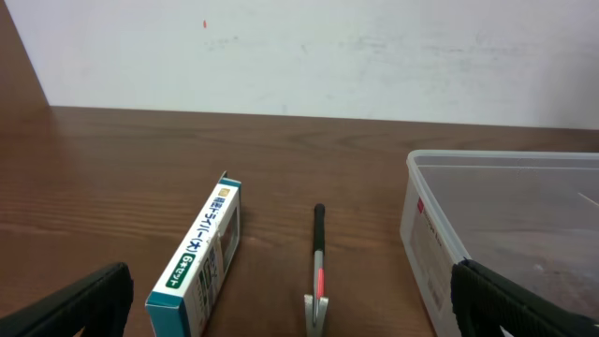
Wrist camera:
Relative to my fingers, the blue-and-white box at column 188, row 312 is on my left.
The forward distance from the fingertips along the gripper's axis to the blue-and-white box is 7 centimetres.
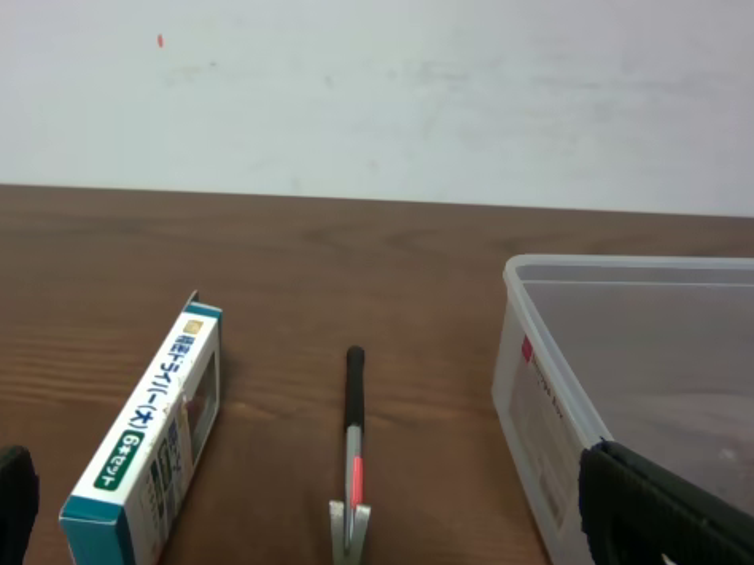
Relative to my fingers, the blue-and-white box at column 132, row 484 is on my left.
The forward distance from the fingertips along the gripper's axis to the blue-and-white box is 7 centimetres.
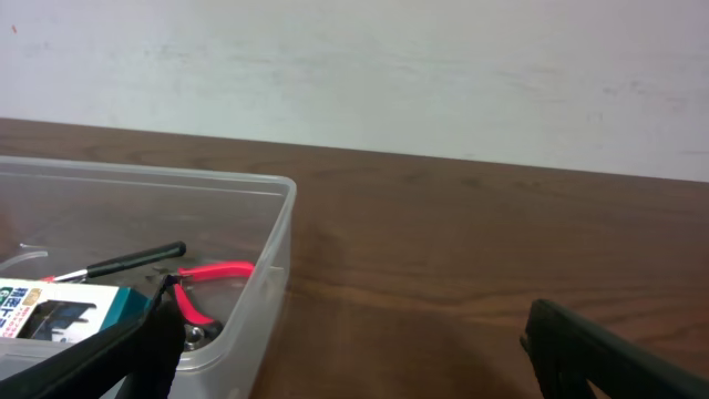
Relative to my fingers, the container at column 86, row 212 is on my left.
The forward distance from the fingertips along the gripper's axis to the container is 24 centimetres.
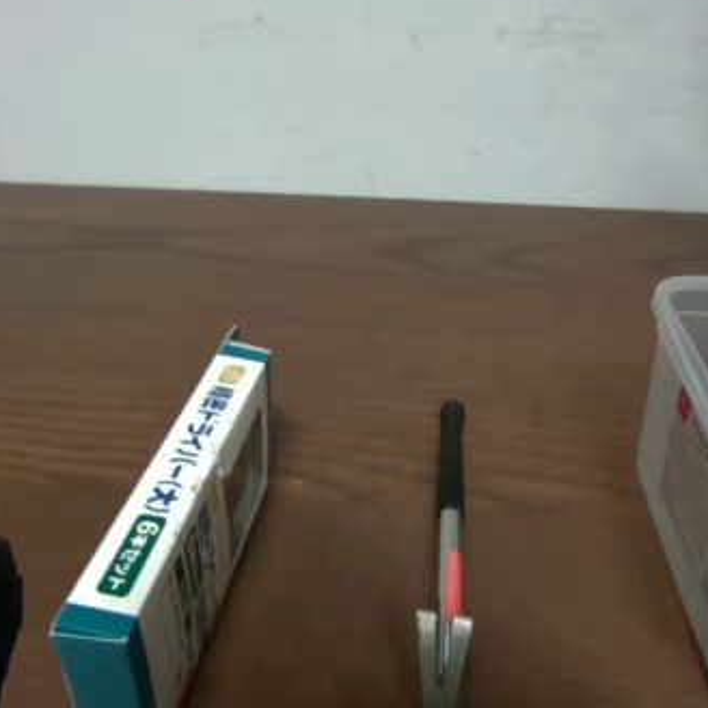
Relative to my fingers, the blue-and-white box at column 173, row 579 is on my left.
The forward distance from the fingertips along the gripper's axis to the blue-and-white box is 8 centimetres.
